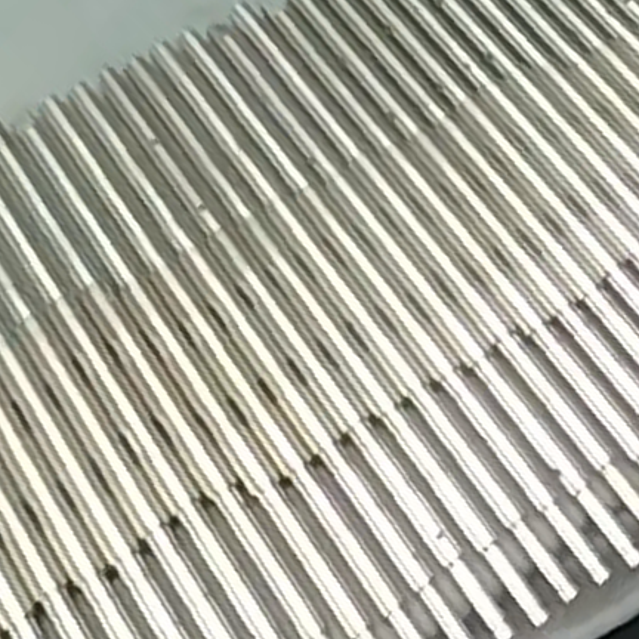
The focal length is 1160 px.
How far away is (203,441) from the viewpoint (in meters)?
0.326

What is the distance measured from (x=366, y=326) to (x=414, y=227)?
35mm

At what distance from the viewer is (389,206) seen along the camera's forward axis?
352 millimetres

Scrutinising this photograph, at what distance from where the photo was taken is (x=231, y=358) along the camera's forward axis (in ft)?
1.099

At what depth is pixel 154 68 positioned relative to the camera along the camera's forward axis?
0.378 m

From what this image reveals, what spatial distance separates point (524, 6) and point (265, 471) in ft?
0.585

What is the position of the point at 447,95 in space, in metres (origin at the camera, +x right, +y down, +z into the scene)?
(0.041, -0.072, 0.368)

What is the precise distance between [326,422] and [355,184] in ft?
0.252

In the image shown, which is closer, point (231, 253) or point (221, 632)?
point (221, 632)

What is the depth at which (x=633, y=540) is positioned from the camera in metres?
0.311

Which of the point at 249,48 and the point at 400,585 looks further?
the point at 249,48

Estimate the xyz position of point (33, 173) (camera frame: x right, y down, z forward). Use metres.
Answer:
(-0.088, -0.045, 0.363)

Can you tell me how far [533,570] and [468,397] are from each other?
1.97 inches

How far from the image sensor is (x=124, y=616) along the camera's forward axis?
1.016 feet

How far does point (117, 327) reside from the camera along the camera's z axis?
340 millimetres

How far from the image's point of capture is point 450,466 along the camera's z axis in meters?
0.322

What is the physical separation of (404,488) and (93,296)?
0.106 metres

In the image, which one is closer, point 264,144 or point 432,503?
point 432,503

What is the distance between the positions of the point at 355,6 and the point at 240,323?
121 millimetres

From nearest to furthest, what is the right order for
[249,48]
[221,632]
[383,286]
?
[221,632], [383,286], [249,48]

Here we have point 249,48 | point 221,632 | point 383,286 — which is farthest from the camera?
point 249,48

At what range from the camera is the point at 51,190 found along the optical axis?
1.183 feet

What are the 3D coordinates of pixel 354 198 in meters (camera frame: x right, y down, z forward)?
(0.011, -0.037, 0.354)
